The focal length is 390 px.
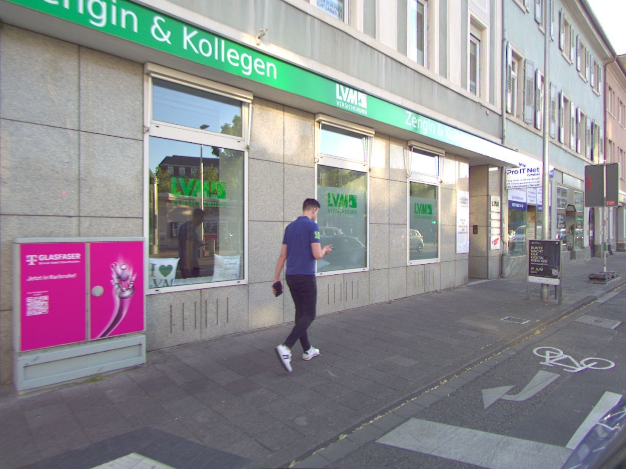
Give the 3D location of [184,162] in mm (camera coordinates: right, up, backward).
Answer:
(-3586, 1918, -10621)

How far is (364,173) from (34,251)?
5.56 metres

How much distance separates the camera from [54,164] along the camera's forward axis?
12.4 feet

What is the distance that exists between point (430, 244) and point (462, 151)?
8.22 ft

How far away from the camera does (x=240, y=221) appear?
564 centimetres

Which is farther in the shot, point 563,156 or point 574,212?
point 574,212

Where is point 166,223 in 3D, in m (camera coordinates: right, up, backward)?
(-6.74, 0.50, -17.56)

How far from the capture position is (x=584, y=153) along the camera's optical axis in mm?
18724

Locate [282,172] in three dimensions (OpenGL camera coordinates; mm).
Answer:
(-472, 903, -5896)

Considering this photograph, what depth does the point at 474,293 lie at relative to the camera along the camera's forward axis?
8900 mm

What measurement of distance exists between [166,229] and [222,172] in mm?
12918

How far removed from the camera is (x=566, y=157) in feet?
55.3

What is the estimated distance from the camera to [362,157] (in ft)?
24.8

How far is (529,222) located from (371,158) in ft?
30.3

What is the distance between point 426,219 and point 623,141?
24.7 meters

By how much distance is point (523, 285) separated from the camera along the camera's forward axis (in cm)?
1010

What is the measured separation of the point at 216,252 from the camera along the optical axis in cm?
525

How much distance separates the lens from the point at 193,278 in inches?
212

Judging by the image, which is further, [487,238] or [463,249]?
[487,238]

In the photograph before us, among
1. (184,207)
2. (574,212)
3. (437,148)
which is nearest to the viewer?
(437,148)

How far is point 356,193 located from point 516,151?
25.7 ft

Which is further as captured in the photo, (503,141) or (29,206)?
(503,141)

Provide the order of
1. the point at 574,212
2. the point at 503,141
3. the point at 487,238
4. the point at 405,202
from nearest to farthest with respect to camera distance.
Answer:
the point at 405,202 → the point at 503,141 → the point at 487,238 → the point at 574,212
